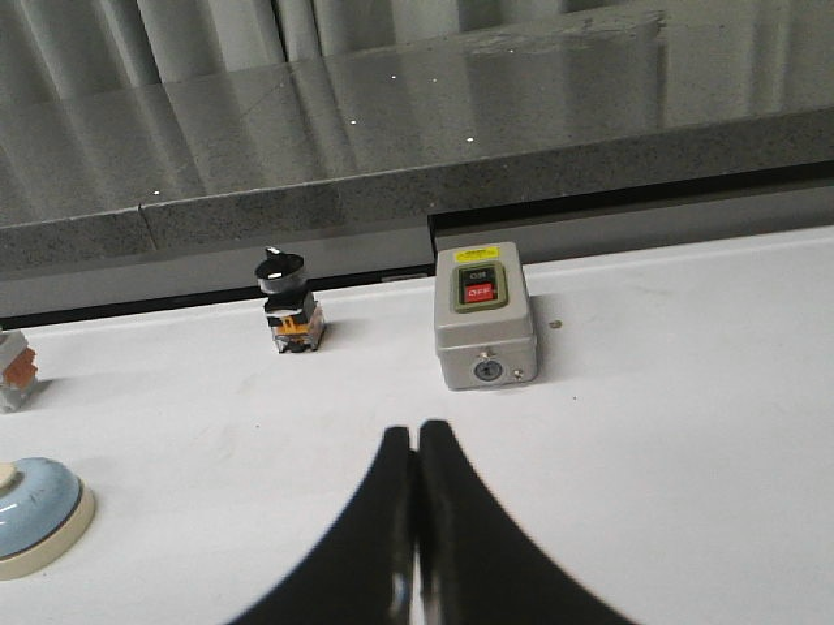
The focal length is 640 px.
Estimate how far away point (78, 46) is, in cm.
106.2
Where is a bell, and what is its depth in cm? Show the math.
Pixel: (38, 513)
Edges: (48, 458), (48, 565)
Size in pixels = 565 - 458 = 107 px
Physical size ~ 5.5 cm
Depth = focal length * physical size / size in pixels = 640 * 5.5 / 107 = 32.9 cm
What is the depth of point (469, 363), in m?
0.381
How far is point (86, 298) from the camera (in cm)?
56.5
